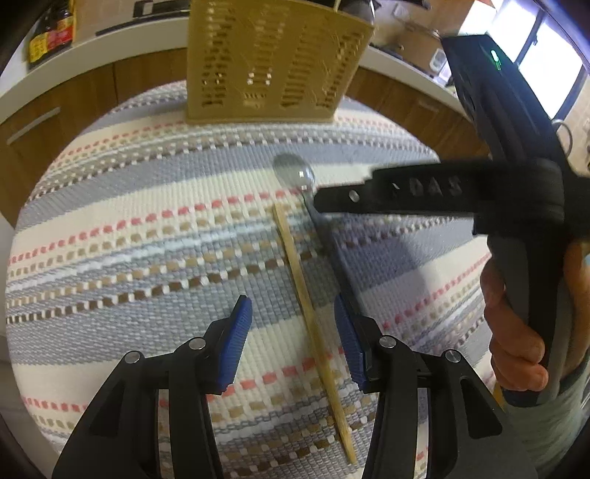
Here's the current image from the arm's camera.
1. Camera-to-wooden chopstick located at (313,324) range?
0.139 m
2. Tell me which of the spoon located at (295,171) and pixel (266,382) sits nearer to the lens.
pixel (266,382)
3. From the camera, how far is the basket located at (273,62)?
0.166 m
